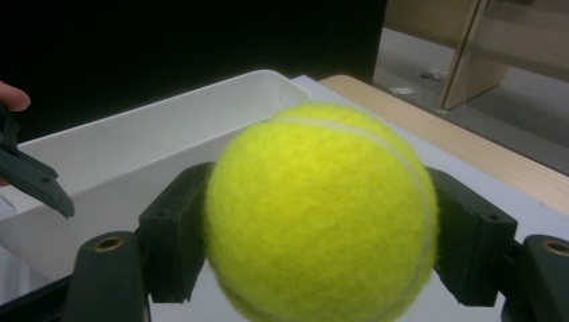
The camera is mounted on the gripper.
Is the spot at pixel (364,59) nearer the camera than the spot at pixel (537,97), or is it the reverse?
It looks like the spot at pixel (364,59) is nearer.
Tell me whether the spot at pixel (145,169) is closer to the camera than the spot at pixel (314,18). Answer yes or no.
yes
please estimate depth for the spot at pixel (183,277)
The spot at pixel (183,277) sits about 66 mm away.
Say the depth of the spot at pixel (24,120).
Depth: 980 mm.
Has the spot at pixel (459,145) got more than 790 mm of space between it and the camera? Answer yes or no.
no
